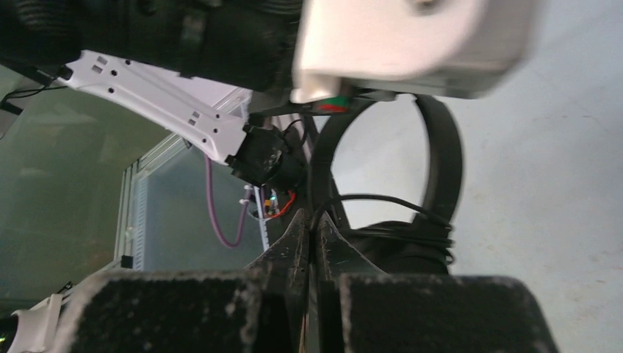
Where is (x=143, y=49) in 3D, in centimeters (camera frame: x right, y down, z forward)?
(-6.4, -4.8, 11.8)

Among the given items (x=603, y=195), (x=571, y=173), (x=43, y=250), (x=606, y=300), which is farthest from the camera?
(x=43, y=250)

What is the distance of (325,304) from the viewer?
1.75 inches

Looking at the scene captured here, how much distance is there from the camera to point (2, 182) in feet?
3.614

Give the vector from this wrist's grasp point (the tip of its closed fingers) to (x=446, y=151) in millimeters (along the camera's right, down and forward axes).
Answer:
(75, -32, 29)

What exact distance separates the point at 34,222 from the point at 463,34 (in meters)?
1.589

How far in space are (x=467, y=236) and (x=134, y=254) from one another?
2.296 ft

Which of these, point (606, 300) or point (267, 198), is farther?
point (267, 198)

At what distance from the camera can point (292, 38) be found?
0.407 feet

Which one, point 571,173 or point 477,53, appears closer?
point 477,53

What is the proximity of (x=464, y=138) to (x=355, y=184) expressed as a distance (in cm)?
16.2

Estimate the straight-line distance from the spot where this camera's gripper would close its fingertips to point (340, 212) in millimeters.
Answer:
331

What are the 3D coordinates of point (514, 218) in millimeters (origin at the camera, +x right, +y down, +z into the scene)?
(223, 47, 349)

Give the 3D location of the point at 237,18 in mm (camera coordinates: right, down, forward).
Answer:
(-28, -59, 117)

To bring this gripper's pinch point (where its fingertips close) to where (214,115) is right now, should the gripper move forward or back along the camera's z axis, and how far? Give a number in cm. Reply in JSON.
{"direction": "forward", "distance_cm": 25.0}

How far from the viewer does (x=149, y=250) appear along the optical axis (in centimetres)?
71.2

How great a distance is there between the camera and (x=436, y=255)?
17.9cm

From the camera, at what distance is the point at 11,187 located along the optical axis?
112.1cm

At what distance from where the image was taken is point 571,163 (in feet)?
1.111

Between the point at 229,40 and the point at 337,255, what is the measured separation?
8.9 centimetres

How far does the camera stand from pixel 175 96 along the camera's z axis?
377mm

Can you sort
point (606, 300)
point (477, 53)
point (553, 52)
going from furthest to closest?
point (553, 52)
point (606, 300)
point (477, 53)

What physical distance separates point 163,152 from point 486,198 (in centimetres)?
75.5

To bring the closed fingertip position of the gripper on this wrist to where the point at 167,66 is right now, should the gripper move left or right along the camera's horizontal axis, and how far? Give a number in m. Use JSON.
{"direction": "left", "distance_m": 0.059}

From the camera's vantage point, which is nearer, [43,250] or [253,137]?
[253,137]

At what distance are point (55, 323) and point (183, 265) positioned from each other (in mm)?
434

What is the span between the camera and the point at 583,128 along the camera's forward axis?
1.129 feet
